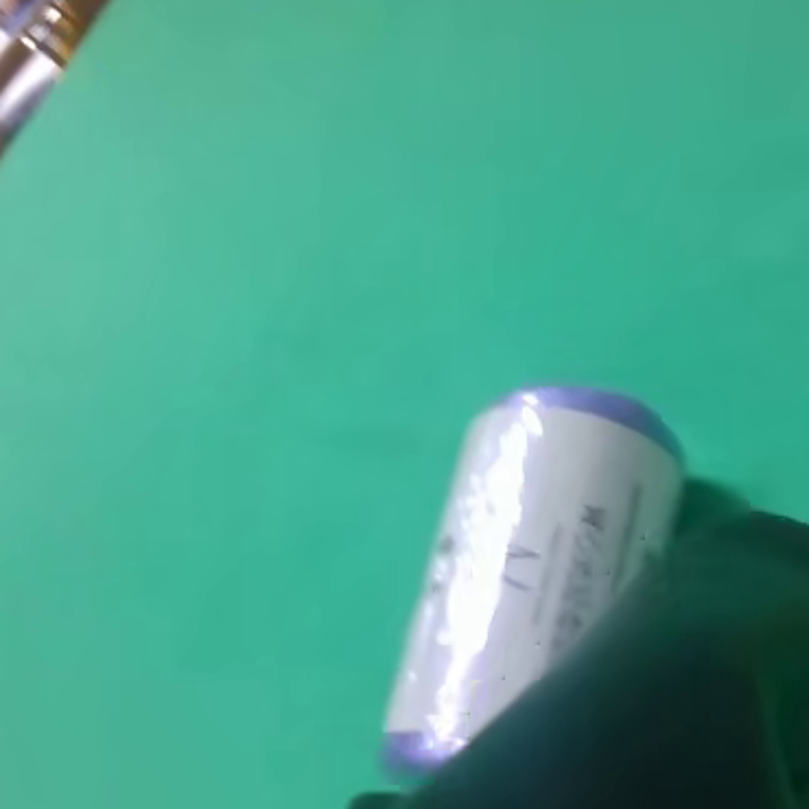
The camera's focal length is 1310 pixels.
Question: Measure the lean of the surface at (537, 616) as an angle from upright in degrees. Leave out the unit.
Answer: 58

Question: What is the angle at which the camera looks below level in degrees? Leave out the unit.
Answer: 40

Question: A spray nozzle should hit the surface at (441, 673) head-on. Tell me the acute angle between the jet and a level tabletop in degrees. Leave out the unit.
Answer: 81

